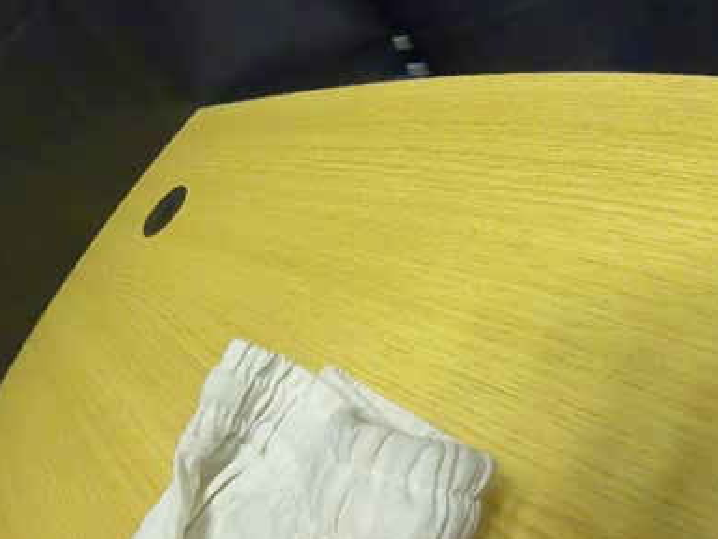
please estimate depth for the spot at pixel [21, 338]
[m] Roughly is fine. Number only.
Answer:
0.52
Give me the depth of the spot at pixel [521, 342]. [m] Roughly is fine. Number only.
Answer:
0.20
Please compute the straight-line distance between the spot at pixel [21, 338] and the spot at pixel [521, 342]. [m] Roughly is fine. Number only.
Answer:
0.51
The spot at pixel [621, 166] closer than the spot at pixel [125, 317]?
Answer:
Yes
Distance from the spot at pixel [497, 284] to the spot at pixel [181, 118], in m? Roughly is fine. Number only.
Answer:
0.49
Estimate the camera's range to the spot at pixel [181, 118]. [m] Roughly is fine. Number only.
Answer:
0.61
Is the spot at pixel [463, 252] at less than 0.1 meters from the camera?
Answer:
No
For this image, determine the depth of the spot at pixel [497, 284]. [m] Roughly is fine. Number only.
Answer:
0.22
